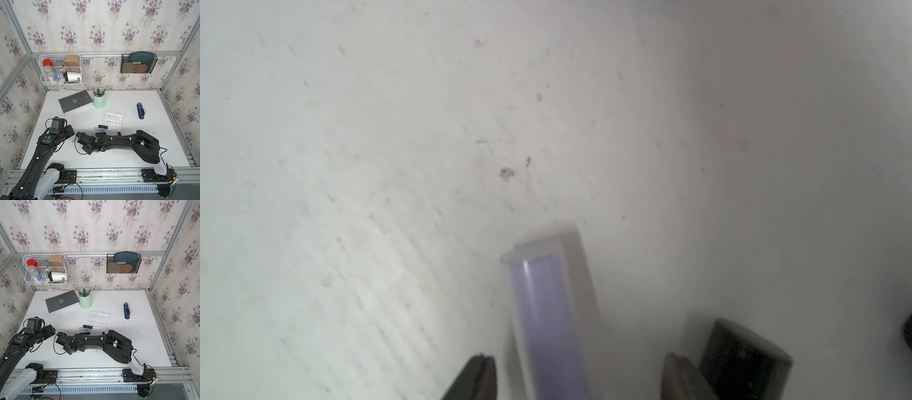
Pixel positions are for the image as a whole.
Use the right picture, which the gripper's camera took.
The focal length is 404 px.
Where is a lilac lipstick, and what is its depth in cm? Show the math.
Pixel: (559, 352)
Opposite edges: (526, 384), (589, 373)
Apparent span = sqrt((589 - 526)^2 + (384 - 373)^2) = 64 px
Real span: about 1.6 cm
Depth = focal length * real span / apparent span = 404 * 1.6 / 64 = 10.1 cm
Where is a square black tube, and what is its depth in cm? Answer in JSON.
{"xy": [749, 370], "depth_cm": 9.9}
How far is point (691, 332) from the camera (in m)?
0.115
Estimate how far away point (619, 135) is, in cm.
11.2
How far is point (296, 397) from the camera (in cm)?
10.5
